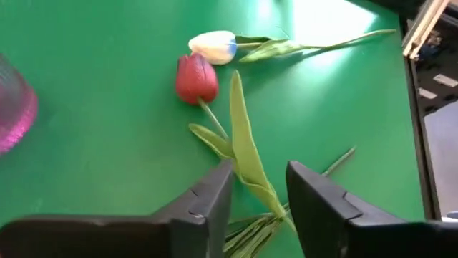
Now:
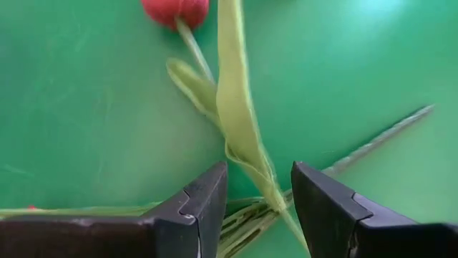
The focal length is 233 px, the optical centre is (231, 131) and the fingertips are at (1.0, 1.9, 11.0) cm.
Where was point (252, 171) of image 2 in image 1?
[259, 190]
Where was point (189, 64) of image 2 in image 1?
[205, 127]
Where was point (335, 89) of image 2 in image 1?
[298, 139]
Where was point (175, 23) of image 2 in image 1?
[198, 101]
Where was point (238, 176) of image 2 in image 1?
[248, 199]
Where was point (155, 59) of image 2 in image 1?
[180, 125]
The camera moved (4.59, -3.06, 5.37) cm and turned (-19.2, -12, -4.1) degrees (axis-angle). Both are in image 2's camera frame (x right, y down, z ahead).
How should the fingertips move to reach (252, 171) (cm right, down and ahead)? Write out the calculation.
Same point in image 1: (259, 190)
Lens distortion: small
Corrected for the turn = (259, 190) rotated by (19.2, 12, 4.1) degrees = (308, 115)
Disparity in x = 308 - 252 = 56 px
Pixels from centre = 308 - 231 = 77 px
Depth = (focal length * move right - pixels from centre * move ahead) / disparity = (233 * 4.59 - 77 * 5.37) / 56 = (1069.47 - 413.49) / 56 = 655.98 / 56 = 11.7 cm
Right of the camera = (x - centre x) * depth / focal length = (252 - 231) * 11.7 / 233 = 1.1 cm
Down from the camera = (y - centre y) * depth / focal length = (171 - 131) * 11.7 / 233 = 2.0 cm
From the fingertips = (right, down, depth) - fingertips = (1.1, 2.0, 11.7) - (1.0, 1.9, 11.0) = (0.1, 0.1, 0.7) cm
Between the fingers? maybe
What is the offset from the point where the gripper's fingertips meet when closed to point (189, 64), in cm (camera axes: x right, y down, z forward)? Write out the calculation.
Same point in image 1: (205, 127)
Lens distortion: small
Corrected for the turn = (205, 127) rotated by (19.2, 12, 4.1) degrees = (258, 45)
Disparity in x = 258 - 189 = 69 px
Pixels from centre = 258 - 231 = 27 px
Depth = (focal length * move right - pixels from centre * move ahead) / disparity = (233 * 4.59 - 27 * 5.37) / 69 = (1069.47 - 144.99) / 69 = 924.48 / 69 = 13.4 cm
Right of the camera = (x - centre x) * depth / focal length = (189 - 231) * 13.4 / 233 = -2.4 cm
Down from the camera = (y - centre y) * depth / focal length = (64 - 131) * 13.4 / 233 = -3.9 cm
From the fingertips = (right, down, depth) - fingertips = (-2.4, -3.9, 13.4) - (1.0, 1.9, 11.0) = (-3.4, -5.8, 2.4) cm
Between the fingers? no
